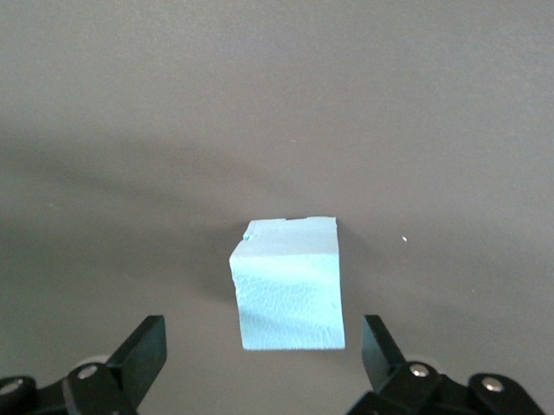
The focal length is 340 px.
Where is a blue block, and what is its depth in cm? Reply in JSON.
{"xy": [283, 261], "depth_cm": 17.9}
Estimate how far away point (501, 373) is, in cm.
25.5
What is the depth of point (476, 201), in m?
0.220
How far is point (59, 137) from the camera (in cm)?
23.0
